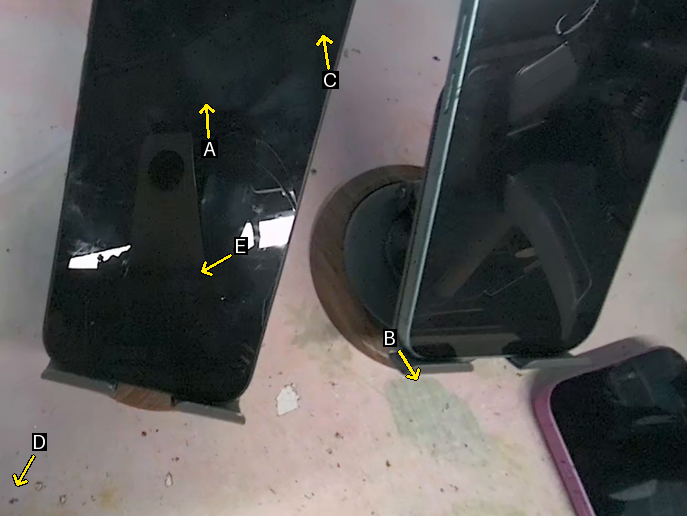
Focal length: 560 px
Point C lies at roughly 0.177 metres from the camera.
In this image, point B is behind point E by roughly 0.095 metres.
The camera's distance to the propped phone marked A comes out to 0.169 metres.
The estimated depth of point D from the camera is 0.187 metres.
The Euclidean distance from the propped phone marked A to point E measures 0.045 metres.
